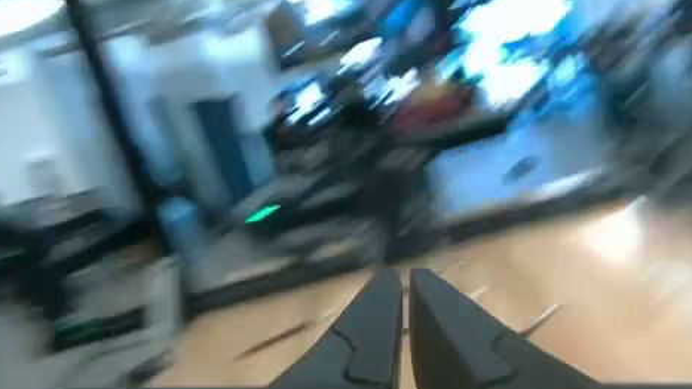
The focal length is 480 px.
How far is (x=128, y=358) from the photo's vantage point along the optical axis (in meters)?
0.68

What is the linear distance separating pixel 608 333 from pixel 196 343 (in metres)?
0.51

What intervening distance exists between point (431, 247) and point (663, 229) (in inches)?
12.57

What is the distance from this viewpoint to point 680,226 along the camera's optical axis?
0.60 meters

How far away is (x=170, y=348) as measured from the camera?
26.50 inches

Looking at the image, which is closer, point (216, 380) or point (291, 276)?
point (216, 380)

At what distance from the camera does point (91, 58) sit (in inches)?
28.64

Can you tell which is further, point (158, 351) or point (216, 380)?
point (158, 351)

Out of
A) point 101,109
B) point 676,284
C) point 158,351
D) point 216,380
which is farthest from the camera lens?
point 101,109

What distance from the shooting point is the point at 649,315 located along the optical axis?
437 mm

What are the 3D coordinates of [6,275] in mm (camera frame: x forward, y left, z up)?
(803, 560, -134)

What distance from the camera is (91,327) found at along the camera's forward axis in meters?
0.80

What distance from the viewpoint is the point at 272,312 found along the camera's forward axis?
691 millimetres

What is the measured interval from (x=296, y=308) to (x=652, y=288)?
441 millimetres

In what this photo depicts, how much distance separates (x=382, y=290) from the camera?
0.09m

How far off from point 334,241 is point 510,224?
305 millimetres

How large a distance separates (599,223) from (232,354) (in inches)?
21.09

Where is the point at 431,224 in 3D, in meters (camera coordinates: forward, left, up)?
(0.792, -0.141, -0.051)

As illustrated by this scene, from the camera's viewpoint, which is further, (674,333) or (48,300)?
(48,300)

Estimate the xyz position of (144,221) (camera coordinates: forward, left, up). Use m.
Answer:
(0.751, 0.310, -0.043)

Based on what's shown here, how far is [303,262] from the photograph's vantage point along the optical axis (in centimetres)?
80.0

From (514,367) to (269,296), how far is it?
0.73 metres

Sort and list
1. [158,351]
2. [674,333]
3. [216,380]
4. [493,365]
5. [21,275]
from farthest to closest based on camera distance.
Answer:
[21,275] > [158,351] > [216,380] > [674,333] > [493,365]
